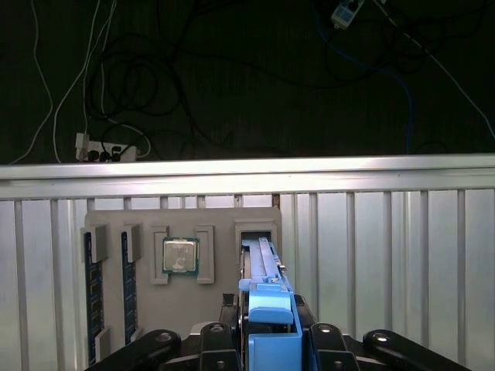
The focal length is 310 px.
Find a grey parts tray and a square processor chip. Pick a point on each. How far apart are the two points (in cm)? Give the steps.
Grey parts tray: at (223, 220), depth: about 31.9 cm
Square processor chip: at (180, 256), depth: about 30.8 cm
Difference across the image: about 5.5 cm
Depth difference = 31.9 - 30.8 = 1.1 cm
Distance = sqrt(difference across the image^2 + depth difference^2) = sqrt(5.5^2 + 1.1^2) = 5.6 cm
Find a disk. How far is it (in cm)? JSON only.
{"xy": [262, 259], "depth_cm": 20.1}
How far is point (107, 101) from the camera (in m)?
1.15
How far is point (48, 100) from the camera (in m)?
1.16
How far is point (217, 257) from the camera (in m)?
0.32
